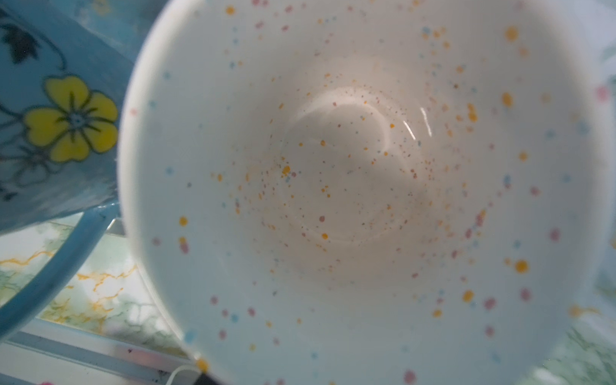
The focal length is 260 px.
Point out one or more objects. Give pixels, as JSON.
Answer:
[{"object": "white speckled cup", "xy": [350, 150]}, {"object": "floral blue cup", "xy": [15, 110]}]

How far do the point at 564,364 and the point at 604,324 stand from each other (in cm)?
2.7

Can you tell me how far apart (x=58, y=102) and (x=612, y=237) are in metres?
0.23

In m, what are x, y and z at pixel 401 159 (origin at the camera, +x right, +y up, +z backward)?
(0.046, 0.015, -0.122)

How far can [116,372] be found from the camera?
176mm

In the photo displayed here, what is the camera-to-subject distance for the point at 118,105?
9.4 cm

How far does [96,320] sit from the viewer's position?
0.576 ft

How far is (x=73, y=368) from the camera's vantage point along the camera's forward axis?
0.18 metres

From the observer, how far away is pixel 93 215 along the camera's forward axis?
13.2 cm

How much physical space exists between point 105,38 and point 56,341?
0.18 metres

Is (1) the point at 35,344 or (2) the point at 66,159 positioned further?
(1) the point at 35,344

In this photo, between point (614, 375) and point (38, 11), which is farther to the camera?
point (614, 375)

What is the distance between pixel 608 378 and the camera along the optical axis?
12.5 centimetres

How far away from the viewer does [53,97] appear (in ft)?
0.24

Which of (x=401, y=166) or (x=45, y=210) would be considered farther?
(x=401, y=166)

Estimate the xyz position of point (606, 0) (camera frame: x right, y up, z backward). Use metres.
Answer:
(0.146, 0.088, -0.111)

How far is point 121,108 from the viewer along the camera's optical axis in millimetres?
96
